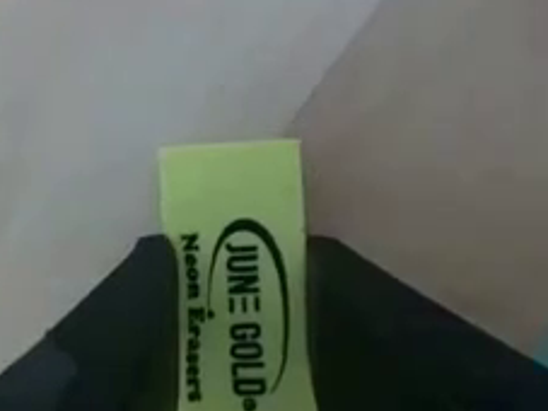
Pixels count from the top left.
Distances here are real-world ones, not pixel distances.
Between pixel [372, 218] and pixel [220, 204], how far is it? 0.022 meters.
Between pixel [232, 252] and pixel [237, 317], how far is it? 0.009 meters.
Between pixel [435, 395] and pixel [35, 192], how far is it? 0.070 meters.
Compute the depth of pixel [232, 252] in camera coordinates. 0.107 meters.
Pixel [35, 192] is how far from the camera? 0.114 meters.
Would you say pixel [220, 204] or pixel [435, 395] is farther from the camera? Pixel [220, 204].
Can you tell how far pixel [237, 317] is from the camera? 0.107 meters.
